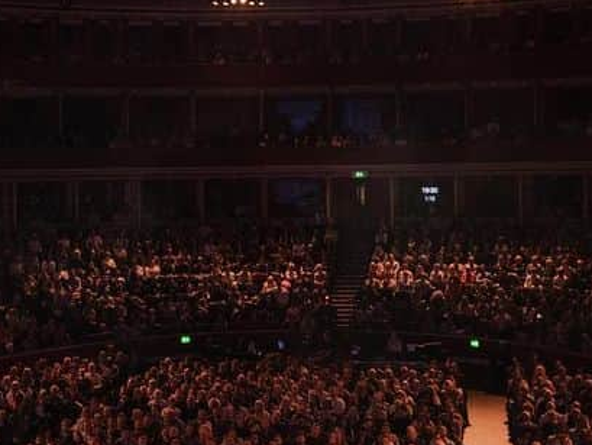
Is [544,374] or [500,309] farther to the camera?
[500,309]

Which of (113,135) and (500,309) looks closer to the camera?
(500,309)

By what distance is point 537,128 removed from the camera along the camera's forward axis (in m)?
35.5

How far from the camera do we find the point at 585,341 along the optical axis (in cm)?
2594

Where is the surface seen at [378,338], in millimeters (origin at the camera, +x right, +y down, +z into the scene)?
(1846, 2604, 28655)

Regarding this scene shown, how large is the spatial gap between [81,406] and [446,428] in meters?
5.98

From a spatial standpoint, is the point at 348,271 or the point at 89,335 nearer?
the point at 89,335

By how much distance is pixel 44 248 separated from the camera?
106 ft

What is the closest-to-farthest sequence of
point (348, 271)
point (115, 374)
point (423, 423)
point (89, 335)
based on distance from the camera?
point (423, 423) < point (115, 374) < point (89, 335) < point (348, 271)

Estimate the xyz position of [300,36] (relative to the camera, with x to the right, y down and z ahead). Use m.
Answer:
(0.13, -5.74, 38.69)

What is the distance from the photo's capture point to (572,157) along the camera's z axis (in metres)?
34.3

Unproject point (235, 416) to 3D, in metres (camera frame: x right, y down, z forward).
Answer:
(-0.91, 2.87, 18.72)

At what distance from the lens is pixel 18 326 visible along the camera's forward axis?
2671 cm

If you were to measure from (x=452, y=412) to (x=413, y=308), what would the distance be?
963 cm

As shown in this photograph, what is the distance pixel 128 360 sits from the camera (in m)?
25.4

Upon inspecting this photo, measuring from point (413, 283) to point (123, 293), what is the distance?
6.90 meters

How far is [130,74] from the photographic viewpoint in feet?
118

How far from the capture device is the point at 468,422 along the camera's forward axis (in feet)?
77.8

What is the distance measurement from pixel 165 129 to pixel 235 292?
10873mm

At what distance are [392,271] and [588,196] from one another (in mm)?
7725

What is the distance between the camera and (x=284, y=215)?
38624 mm

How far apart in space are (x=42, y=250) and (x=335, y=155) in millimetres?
9100

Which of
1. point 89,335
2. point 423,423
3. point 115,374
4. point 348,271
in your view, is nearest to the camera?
point 423,423
